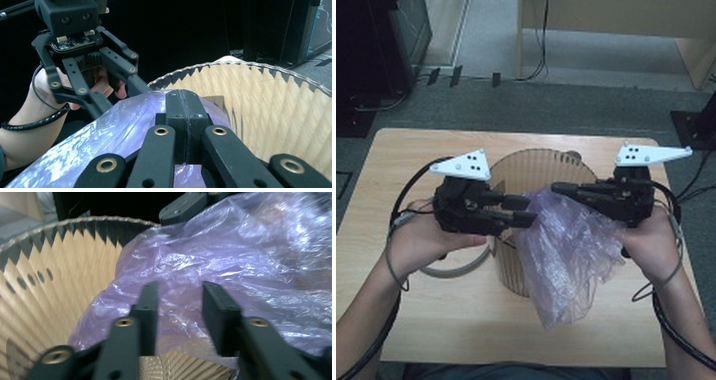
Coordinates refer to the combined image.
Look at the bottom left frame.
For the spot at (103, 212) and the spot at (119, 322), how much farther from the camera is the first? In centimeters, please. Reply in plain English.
The front-to-back separation from the spot at (119, 322) back to the spot at (103, 212) is 133.5 centimeters.

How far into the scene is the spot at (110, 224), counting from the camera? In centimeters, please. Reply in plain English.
The depth of the spot at (110, 224) is 20.4 centimeters.

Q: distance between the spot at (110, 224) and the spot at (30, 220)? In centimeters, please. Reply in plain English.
Measured in 3D, the distance from the spot at (110, 224) to the spot at (30, 220) is 202.2 centimeters.

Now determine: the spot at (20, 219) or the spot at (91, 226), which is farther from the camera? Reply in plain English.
Measured from the camera, the farther of the spot at (20, 219) and the spot at (91, 226) is the spot at (20, 219).

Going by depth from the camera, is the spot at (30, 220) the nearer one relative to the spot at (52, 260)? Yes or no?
no

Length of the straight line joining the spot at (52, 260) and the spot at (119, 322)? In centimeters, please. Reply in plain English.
Measured point to point, the spot at (52, 260) and the spot at (119, 322) are 15.7 centimeters apart.

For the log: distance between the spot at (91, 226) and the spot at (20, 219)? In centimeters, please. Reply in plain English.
In the real scene, the spot at (91, 226) and the spot at (20, 219) are separated by 205.7 centimeters, point to point.

